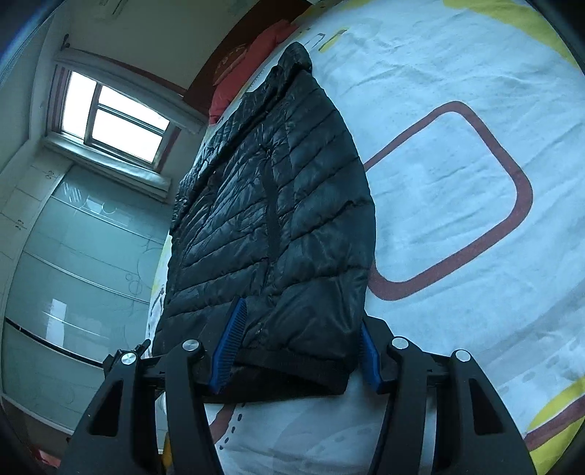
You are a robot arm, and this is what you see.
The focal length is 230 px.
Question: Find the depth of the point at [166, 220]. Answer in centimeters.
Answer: about 235.9 cm

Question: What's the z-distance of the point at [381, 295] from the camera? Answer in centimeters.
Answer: about 10.5 cm

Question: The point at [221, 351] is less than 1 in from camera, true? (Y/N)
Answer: N

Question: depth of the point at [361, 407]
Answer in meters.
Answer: about 0.086 m

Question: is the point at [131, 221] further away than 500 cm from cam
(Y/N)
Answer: N

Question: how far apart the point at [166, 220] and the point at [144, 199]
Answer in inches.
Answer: about 16.8 in

